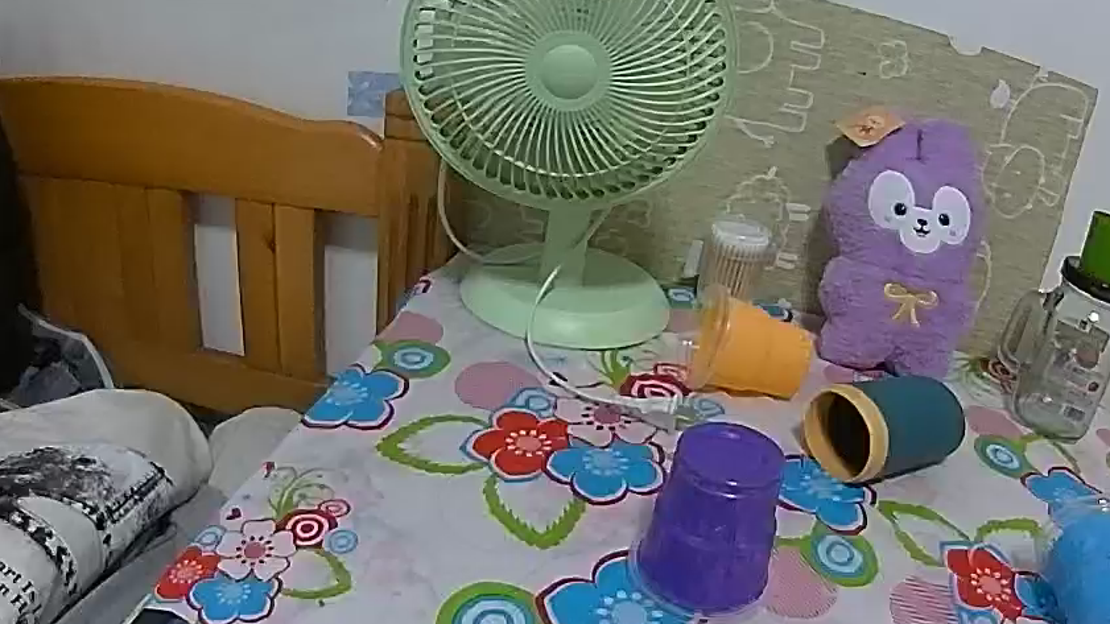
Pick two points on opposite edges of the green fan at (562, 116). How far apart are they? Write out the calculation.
Actual span ≈ 19.9 cm
Endpoints: (403, 73), (693, 152)
Span in the image = √((693 - 403)² + (152 - 73)²) = 301 px
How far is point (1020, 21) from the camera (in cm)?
56.0
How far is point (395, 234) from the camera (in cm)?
73.8
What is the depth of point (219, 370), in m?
0.877
